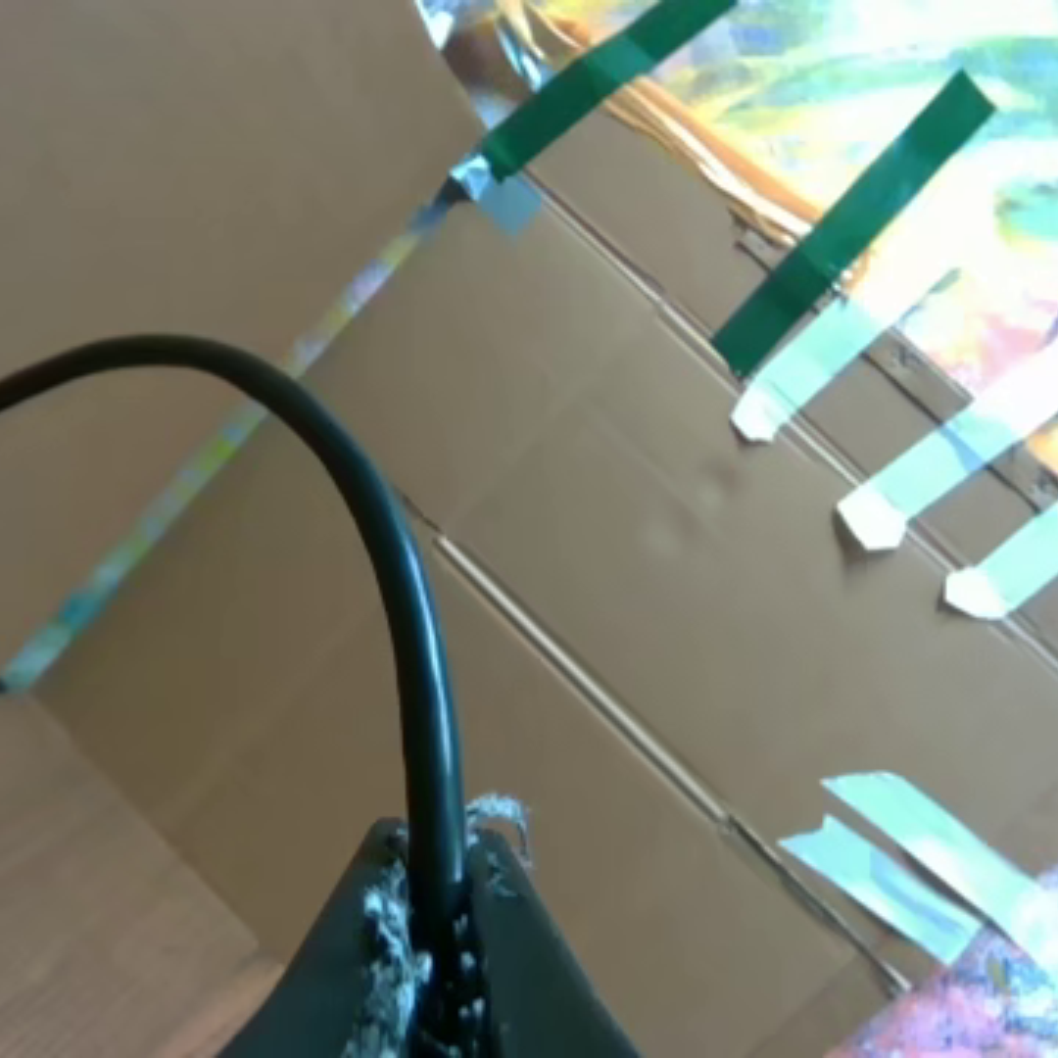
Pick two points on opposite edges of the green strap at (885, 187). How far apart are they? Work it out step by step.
True size ≈ 31.7 cm
Opposite edges: (726, 359), (976, 90)
Size in the image = √((976 − 726)² + (359 − 90)²) = 367 px
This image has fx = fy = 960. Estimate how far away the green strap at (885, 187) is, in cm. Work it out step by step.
Distance = focal length × true size ÷ size in the image = 960 × 31.7 ÷ 367 = 82.9 cm
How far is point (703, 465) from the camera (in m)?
0.900
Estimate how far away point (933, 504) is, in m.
0.863
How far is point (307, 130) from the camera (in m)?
0.674
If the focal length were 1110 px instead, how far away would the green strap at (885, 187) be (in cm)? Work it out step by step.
Distance = focal length × true size ÷ size in the image = 1110 × 31.7 ÷ 367 = 95.9 cm
